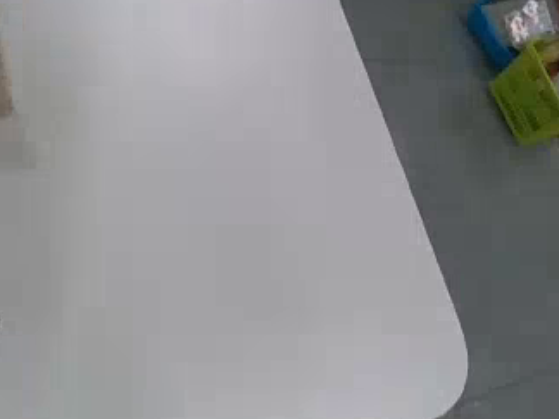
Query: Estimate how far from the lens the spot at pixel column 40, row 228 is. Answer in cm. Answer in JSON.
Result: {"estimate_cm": 27}
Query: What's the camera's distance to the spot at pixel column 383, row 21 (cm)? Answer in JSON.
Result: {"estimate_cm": 179}
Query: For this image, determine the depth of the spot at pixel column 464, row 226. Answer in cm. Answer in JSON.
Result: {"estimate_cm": 167}
